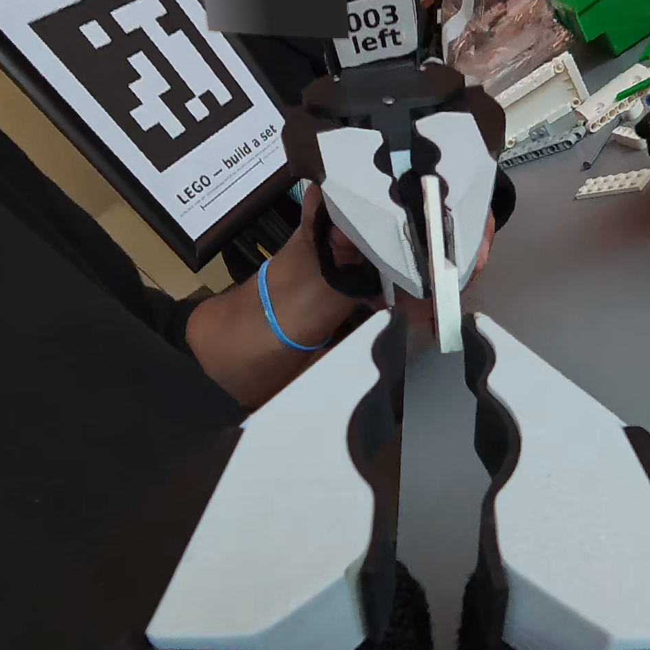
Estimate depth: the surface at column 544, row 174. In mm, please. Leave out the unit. 409
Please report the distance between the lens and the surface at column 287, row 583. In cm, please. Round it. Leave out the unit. 7
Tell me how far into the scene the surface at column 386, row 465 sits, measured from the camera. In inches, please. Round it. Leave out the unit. 11
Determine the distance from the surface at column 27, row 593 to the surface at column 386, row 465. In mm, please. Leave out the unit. 157
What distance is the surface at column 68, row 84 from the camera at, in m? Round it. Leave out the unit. 0.59
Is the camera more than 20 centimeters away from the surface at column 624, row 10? yep
